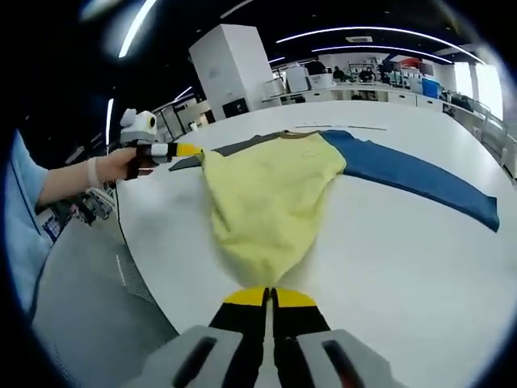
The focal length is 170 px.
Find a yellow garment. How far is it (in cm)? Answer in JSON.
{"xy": [266, 187], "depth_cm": 23.9}
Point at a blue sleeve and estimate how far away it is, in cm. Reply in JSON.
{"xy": [372, 162], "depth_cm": 24.3}
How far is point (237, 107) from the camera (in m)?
2.366
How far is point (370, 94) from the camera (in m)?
3.177
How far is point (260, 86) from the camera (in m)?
2.437
